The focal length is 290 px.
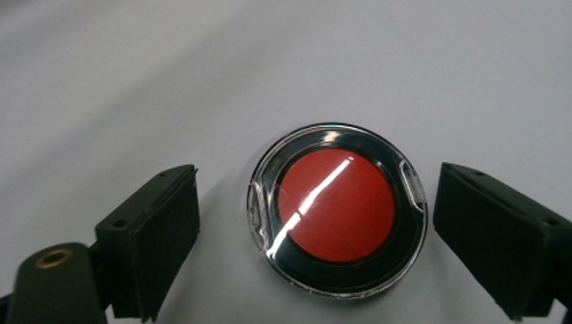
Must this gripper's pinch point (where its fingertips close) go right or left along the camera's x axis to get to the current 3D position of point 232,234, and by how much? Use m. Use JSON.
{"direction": "left", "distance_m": 0.030}

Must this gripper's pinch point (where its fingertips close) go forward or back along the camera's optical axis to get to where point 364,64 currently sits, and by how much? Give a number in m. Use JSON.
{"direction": "forward", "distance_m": 0.025}

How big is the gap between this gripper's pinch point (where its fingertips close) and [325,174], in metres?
0.008

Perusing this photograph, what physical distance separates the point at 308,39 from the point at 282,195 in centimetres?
8.3

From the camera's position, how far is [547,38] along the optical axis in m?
0.15

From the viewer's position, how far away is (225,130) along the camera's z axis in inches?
4.78

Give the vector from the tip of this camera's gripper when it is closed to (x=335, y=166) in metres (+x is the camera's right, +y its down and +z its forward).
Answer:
(0.008, -0.005, -0.005)

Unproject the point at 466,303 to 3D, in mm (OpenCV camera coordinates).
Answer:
(62, 48, 99)

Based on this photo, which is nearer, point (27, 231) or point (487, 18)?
point (27, 231)

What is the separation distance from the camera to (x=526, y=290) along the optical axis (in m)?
0.06

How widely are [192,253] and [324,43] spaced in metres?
0.11

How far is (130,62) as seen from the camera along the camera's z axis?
0.439 feet

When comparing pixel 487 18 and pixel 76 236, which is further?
pixel 487 18

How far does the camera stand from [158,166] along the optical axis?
11.4 centimetres

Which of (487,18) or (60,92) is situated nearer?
(60,92)

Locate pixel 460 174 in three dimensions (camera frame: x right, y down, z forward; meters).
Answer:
(0.049, 0.004, 0.081)

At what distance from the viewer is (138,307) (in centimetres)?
6.2

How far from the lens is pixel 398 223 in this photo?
0.330 ft

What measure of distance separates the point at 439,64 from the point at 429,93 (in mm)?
19

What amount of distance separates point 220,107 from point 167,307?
78mm

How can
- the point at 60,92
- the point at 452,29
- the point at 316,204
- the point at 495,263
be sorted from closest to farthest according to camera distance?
the point at 495,263 → the point at 316,204 → the point at 60,92 → the point at 452,29

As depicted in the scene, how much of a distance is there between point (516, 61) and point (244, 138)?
0.14 m

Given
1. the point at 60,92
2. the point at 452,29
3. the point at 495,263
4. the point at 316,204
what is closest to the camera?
the point at 495,263

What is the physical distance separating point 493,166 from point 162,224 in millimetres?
126

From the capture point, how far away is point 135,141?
4.65 inches

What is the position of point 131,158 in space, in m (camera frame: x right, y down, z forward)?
(-0.061, -0.001, 0.115)

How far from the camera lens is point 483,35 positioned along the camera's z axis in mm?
148
